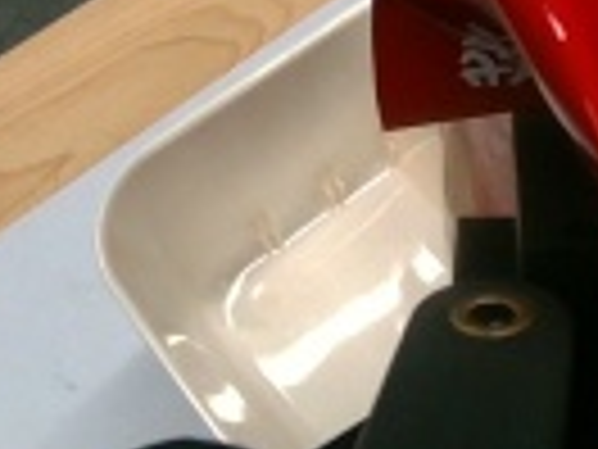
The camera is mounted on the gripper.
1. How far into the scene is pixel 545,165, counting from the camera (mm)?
95 millimeters
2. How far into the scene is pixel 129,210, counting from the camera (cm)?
25.3 centimeters
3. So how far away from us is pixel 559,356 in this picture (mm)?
72 millimeters
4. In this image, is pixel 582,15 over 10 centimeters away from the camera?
no
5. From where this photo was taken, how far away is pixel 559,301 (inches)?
3.1 inches
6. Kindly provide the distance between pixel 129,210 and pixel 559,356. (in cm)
19.1 centimeters
